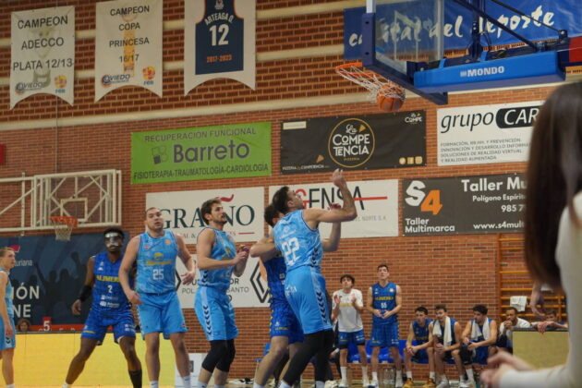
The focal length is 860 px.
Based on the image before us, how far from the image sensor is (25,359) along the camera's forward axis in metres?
15.6

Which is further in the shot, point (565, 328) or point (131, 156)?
point (131, 156)

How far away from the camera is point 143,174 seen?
62.5ft

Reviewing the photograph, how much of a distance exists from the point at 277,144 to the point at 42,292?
20.7 feet

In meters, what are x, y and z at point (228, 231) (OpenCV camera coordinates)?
(-1.31, 0.79, 18.12)

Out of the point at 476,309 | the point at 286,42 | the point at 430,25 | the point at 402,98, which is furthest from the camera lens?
the point at 286,42

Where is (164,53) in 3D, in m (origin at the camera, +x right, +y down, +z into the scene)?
(-2.81, -3.14, 19.19)

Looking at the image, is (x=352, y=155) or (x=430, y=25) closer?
(x=430, y=25)

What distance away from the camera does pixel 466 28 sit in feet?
44.8

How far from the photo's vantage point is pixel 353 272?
1712cm

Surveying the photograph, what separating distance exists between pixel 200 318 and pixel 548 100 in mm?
7933

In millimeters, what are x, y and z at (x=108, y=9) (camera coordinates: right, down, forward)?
(-4192, -4235, 19750)

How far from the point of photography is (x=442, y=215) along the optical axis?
53.9 feet

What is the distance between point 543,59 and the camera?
930 cm

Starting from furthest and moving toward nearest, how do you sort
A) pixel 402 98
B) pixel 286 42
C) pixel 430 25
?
1. pixel 286 42
2. pixel 402 98
3. pixel 430 25

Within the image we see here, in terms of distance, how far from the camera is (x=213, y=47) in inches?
736

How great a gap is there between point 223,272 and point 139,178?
390 inches

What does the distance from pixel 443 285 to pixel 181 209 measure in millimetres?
5937

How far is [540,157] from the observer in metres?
1.89

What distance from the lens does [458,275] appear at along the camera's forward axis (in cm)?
1622

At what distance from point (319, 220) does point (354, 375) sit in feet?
30.2

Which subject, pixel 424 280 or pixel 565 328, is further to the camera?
pixel 424 280

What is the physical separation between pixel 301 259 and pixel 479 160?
8975mm
